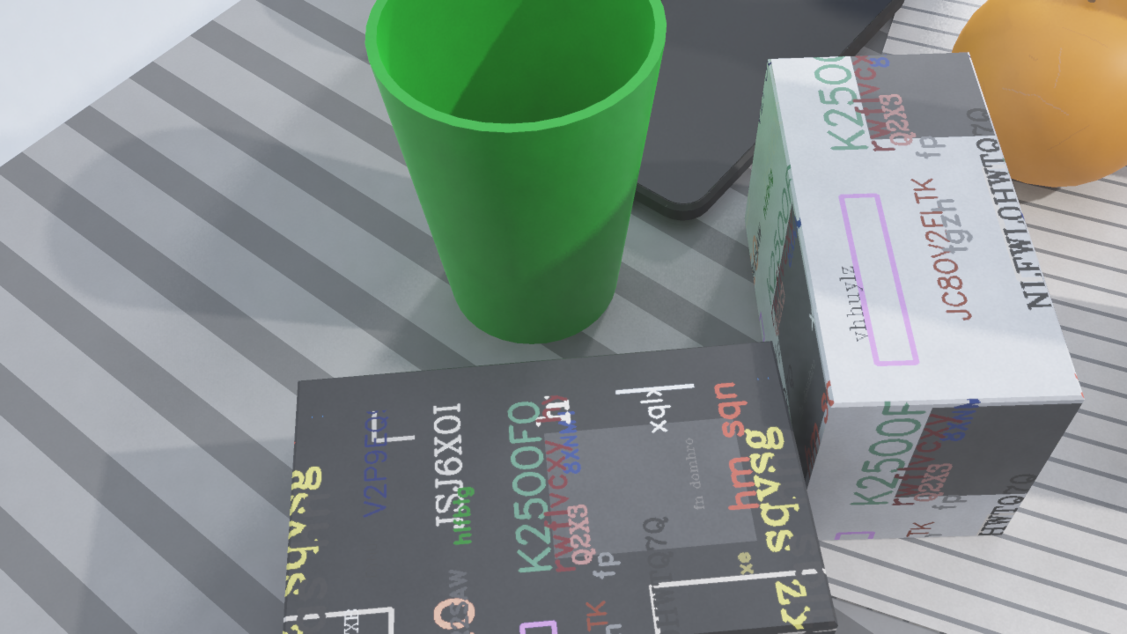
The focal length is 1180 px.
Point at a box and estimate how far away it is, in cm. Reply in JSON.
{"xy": [902, 298], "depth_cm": 30.0}
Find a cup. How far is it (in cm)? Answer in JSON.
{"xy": [527, 182], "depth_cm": 31.1}
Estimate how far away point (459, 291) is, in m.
0.378
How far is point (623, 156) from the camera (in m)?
0.322
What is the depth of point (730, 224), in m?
0.415
